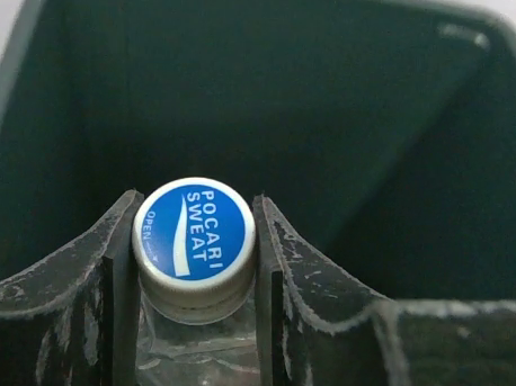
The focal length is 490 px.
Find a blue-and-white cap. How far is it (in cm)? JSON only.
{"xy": [194, 227], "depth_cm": 11.1}
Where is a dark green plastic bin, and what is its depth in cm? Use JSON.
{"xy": [346, 98], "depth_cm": 38.3}
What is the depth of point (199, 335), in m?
0.12
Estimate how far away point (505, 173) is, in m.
0.31
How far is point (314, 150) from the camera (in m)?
0.43
